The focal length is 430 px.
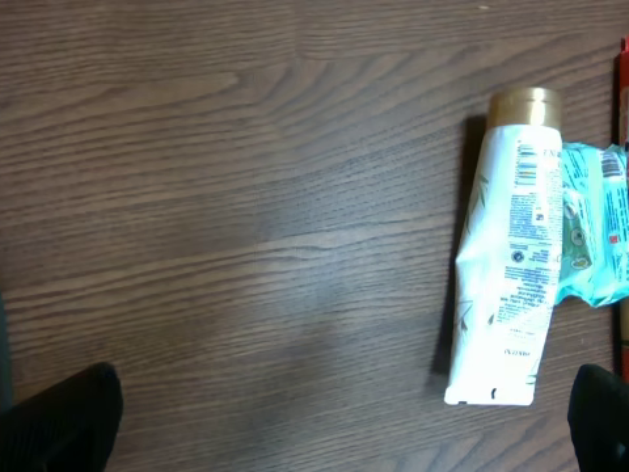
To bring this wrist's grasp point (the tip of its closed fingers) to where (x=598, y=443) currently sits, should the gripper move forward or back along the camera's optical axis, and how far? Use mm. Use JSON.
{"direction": "back", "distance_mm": 20}

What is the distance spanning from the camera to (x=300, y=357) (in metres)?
0.288

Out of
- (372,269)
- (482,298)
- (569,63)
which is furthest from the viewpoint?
(569,63)

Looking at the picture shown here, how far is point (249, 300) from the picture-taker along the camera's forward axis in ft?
0.948

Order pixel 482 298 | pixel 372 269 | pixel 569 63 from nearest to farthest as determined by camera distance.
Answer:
pixel 482 298
pixel 372 269
pixel 569 63

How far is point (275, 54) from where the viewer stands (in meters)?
0.309

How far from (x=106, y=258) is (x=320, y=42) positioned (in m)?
0.212

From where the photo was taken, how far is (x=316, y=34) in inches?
12.32

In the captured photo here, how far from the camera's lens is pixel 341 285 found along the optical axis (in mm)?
295

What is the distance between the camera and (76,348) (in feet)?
0.907

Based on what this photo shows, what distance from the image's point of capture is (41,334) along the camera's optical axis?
0.903 feet

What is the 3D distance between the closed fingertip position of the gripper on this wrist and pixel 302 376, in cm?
20.2

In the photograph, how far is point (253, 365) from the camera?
0.285 m

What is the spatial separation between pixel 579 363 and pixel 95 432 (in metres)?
0.332

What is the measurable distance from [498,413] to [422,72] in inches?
10.12

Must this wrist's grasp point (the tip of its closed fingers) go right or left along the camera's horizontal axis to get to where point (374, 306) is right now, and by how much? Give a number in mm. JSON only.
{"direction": "right", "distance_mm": 37}

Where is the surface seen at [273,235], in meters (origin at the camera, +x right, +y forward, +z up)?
(-0.028, 0.295, 0.000)

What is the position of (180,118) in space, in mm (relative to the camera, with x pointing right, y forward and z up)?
(-92, 297, 80)

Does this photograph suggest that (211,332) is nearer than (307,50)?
Yes

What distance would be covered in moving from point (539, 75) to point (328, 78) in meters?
0.169

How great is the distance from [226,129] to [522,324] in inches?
9.39

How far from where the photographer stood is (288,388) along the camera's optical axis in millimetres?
286

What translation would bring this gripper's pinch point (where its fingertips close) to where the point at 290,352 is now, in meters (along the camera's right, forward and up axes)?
(-0.020, 0.193, -0.044)

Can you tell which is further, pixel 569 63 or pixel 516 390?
pixel 569 63

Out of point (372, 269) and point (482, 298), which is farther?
point (372, 269)

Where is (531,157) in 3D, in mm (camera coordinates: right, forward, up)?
(139, 265, 50)

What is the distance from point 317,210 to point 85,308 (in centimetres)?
16.3
